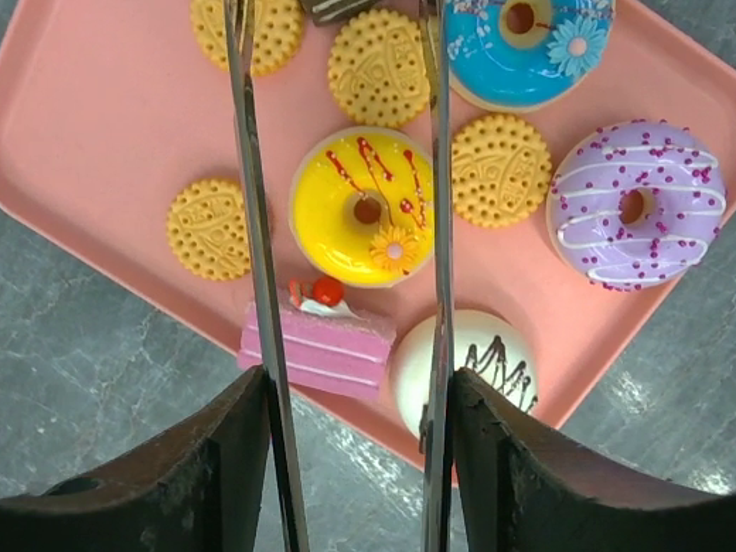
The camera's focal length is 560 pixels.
<question>To slide the blue donut located at (528, 34) away from the yellow donut located at (361, 193), which way should I push it, left or right, from the camera's view?</question>
<answer>Right</answer>
<question>Coming at the purple donut located at (634, 211) from the side opposite the gripper: is that from the left or right in the image?</question>
<answer>Right</answer>
<question>If someone pokes the left side of the purple donut located at (634, 211) from the camera's perspective, does it slide farther or closer with respect to the yellow donut located at (361, 193)?</question>
<answer>Farther</answer>
